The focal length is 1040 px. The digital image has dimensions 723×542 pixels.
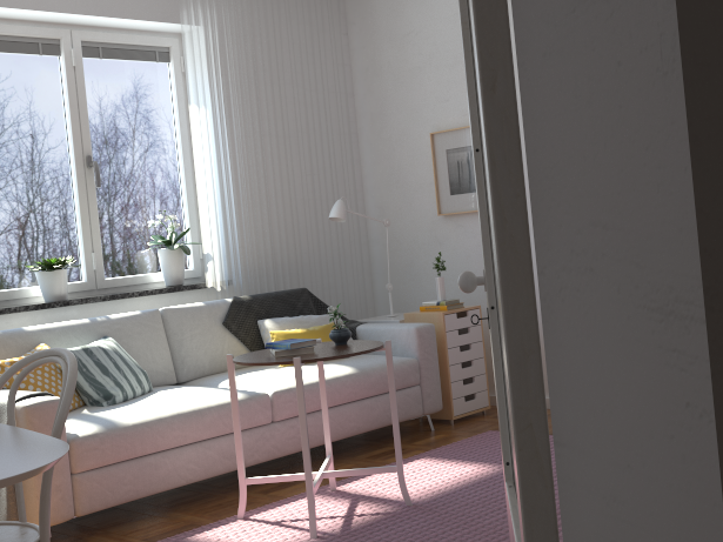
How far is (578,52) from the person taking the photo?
1.83 feet

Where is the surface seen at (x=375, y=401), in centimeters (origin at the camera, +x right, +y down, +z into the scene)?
(7, 68, 543)

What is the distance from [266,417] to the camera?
193 inches

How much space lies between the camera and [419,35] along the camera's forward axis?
21.6ft

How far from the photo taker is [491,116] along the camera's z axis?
591 mm

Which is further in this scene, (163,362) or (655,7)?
(163,362)

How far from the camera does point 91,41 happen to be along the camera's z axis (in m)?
5.90

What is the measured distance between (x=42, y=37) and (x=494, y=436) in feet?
10.6

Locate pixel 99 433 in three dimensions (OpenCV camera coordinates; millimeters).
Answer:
(-1071, 662, 4308)

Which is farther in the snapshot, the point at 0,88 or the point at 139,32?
the point at 139,32

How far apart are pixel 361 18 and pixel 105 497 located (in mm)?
3842

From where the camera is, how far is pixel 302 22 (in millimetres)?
6605

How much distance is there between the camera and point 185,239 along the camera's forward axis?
6322 millimetres

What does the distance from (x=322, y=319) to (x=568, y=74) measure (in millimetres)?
5388

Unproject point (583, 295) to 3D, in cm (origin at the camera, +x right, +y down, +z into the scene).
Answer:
(12, 1, 57)

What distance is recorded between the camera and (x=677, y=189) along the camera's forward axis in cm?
52

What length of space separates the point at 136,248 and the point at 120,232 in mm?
142

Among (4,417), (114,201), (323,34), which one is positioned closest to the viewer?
(4,417)

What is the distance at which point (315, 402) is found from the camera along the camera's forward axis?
16.8ft

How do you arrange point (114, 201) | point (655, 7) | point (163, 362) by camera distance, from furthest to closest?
point (114, 201) → point (163, 362) → point (655, 7)

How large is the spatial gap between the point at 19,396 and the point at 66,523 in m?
0.72

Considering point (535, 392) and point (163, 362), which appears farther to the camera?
point (163, 362)

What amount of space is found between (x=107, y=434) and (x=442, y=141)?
3.03 meters
